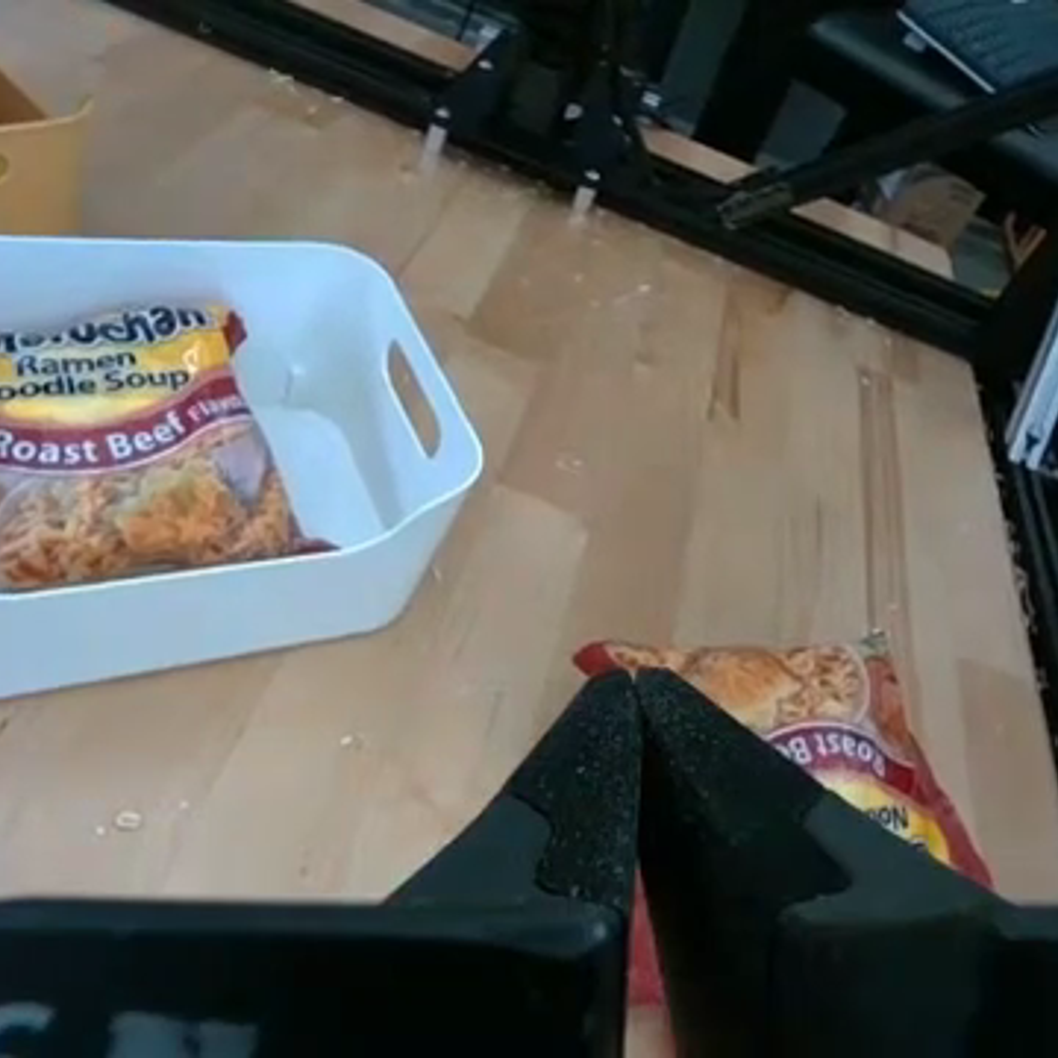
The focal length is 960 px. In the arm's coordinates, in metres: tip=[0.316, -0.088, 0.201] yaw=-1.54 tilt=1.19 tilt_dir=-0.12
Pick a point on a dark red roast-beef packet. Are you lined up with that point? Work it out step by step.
Dark red roast-beef packet: pixel (74, 454)
Where the gripper would land if it went straight down: below the image
Offset right in the image: about -0.115 m
Offset up in the image: about 0.173 m
Image right, in the arm's axes = (cos(yaw), sin(yaw)) = (cos(-1.54), sin(-1.54)) = (0.031, -1.000)
Image up, in the arm's axes = (-sin(yaw), cos(yaw)) = (1.000, 0.031)
Move = offset right * image right + offset up * image up = -0.115 * (0.031, -1.000) + 0.173 * (1.000, 0.031) = (0.169, 0.120) m
Target = tip + move = (0.316, -0.088) + (0.169, 0.120) = (0.485, 0.032) m
Distance to move = sqrt(0.169^2 + 0.120^2) = 0.207 m
Lined up (within 0.02 m)? 0.207 >= 0.02, so no
